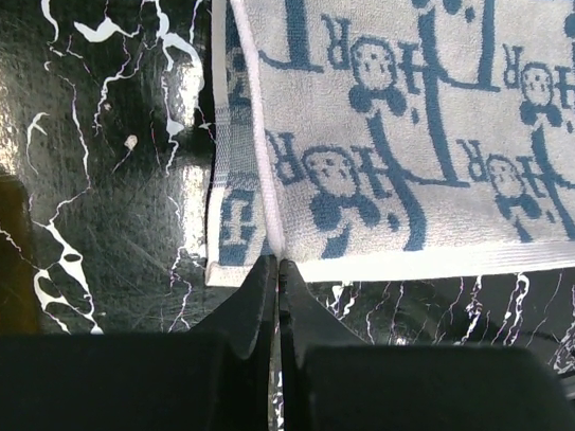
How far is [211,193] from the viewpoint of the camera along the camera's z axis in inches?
8.49

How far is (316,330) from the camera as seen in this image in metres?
0.082

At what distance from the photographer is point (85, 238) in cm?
20.1

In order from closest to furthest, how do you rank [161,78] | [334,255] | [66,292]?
[334,255]
[161,78]
[66,292]

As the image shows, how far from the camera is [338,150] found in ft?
0.580

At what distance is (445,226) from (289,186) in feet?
0.244

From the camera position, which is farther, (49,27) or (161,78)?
(161,78)

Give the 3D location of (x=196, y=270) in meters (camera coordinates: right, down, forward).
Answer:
(-0.051, 0.031, 0.231)

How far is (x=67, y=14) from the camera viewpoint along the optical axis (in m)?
0.163

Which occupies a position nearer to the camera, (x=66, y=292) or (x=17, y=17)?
(x=17, y=17)

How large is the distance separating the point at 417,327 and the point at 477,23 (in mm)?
218

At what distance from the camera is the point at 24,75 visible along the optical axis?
166 mm

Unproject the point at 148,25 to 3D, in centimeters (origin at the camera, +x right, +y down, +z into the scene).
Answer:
(-5.9, -8.1, 17.5)

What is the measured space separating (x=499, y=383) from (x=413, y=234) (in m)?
0.143

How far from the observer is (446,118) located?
210mm

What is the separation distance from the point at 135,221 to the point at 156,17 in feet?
0.315

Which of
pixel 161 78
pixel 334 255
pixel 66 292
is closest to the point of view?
pixel 334 255

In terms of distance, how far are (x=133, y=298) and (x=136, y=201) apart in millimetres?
57

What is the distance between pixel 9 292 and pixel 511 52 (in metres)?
0.292

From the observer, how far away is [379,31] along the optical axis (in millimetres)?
197

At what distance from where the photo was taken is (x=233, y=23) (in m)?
0.187

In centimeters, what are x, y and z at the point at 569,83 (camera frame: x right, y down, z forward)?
(16.7, -7.8, 24.3)

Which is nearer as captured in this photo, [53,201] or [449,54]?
[53,201]
